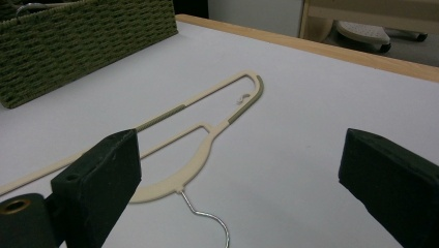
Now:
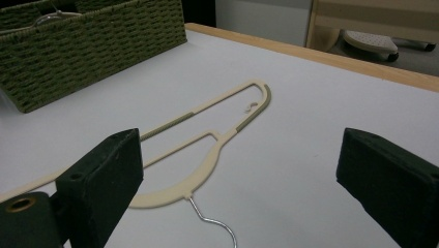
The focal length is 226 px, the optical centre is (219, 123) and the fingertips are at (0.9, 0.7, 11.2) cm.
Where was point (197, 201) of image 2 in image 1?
[188, 194]
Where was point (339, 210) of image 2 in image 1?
[333, 202]
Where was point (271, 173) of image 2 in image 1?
[264, 164]
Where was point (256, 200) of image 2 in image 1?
[249, 193]
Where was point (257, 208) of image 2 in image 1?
[250, 200]
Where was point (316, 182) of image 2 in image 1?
[309, 174]
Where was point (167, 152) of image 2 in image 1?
[159, 145]
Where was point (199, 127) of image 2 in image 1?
[191, 119]
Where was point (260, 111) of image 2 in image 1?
[252, 102]
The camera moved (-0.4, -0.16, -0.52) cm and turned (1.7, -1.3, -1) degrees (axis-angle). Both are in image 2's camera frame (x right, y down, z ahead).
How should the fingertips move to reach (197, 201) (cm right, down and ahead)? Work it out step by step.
Same point in image 1: (188, 194)
Lens distortion: small
Corrected for the turn = (188, 194) rotated by (-1.7, 1.3, 1) degrees = (192, 201)
Disparity in x = 192 - 197 = -5 px, too small to triangulate
Estimated depth: about 23.2 cm
Right of the camera = (x - centre x) * depth / focal length = (197 - 219) * 23.2 / 226 = -2.3 cm
Down from the camera = (y - centre y) * depth / focal length = (201 - 123) * 23.2 / 226 = 8.0 cm
From the fingertips = (right, down, depth) - fingertips = (-2.3, 8.0, 23.2) - (0.9, 0.7, 11.2) = (-3.2, 7.3, 12.0) cm
Would the fingertips close on that exact spot? no
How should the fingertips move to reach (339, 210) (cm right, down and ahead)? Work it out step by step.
Same point in image 1: (333, 202)
Lens distortion: small
Corrected for the turn = (333, 202) rotated by (-1.7, 1.3, 1) degrees = (339, 213)
Disparity in y = 213 - 210 = 3 px, too small to triangulate
Estimated depth: about 21.1 cm
Right of the camera = (x - centre x) * depth / focal length = (339 - 219) * 21.1 / 226 = 11.2 cm
Down from the camera = (y - centre y) * depth / focal length = (210 - 123) * 21.1 / 226 = 8.1 cm
From the fingertips = (right, down, depth) - fingertips = (11.2, 8.1, 21.1) - (0.9, 0.7, 11.2) = (10.3, 7.4, 9.9) cm
Would the fingertips close on that exact spot? no
